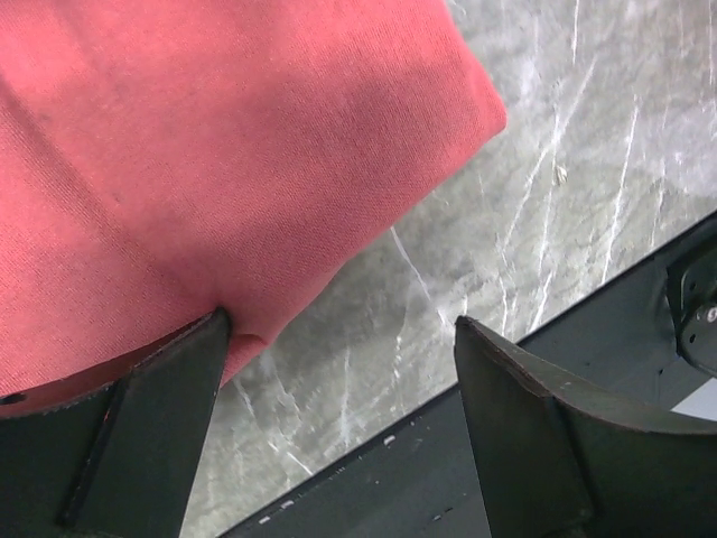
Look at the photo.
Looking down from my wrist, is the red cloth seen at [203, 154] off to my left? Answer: Yes
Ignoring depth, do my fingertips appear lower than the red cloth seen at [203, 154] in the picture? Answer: Yes
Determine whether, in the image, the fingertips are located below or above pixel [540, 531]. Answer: Above
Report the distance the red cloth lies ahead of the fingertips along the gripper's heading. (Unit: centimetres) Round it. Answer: Roughly 2 cm
